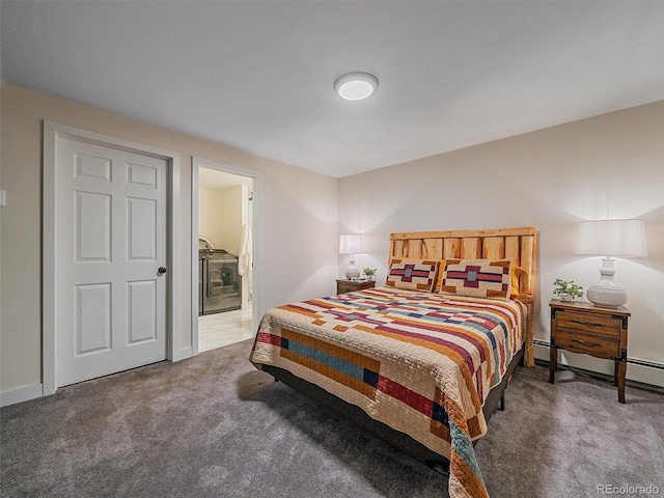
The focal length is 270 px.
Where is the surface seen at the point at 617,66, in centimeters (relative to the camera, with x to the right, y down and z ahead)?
(190, -121, 179)

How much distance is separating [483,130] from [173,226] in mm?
3334

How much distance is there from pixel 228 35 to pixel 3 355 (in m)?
2.69

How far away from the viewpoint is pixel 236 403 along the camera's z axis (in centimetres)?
201

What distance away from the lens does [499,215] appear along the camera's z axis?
3045mm

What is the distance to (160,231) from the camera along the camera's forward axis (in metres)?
2.75

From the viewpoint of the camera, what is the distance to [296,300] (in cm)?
399

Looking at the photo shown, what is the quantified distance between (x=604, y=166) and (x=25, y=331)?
501 centimetres

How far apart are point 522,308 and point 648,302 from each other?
0.96 m

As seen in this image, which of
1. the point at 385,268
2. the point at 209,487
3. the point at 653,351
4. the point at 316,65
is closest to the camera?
the point at 209,487

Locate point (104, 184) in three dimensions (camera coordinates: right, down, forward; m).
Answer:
(-2.04, -0.58, 2.41)

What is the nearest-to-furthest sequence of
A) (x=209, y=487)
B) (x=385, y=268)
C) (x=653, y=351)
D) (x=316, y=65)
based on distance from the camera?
(x=209, y=487), (x=316, y=65), (x=653, y=351), (x=385, y=268)

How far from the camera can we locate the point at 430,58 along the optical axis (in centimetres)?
171

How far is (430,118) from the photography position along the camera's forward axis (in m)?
2.52

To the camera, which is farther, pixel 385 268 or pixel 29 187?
pixel 385 268

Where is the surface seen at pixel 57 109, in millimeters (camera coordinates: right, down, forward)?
(-2200, -1118, 2158)

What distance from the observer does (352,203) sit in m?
4.47

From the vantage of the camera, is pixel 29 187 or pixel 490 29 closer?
pixel 490 29

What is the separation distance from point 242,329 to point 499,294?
3.26 m

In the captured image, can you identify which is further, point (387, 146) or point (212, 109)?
point (387, 146)

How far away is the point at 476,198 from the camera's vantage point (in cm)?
320

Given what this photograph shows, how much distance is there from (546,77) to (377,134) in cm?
141

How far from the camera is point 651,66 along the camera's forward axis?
5.92ft
